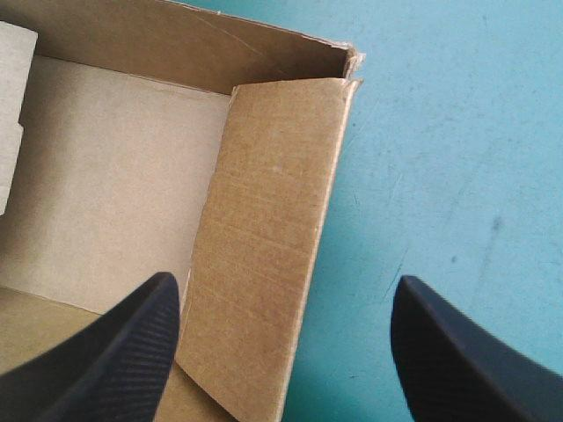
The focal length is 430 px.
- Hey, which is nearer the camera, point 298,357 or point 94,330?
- Point 94,330
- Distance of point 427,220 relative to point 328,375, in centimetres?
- 12.9 centimetres
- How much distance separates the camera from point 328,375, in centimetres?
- 30.4 centimetres
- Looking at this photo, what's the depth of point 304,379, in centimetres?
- 30.5 centimetres
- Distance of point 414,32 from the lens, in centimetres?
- 31.3 centimetres
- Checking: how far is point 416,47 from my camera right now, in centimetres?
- 31.2 centimetres
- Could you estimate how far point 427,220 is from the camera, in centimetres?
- 30.5 centimetres
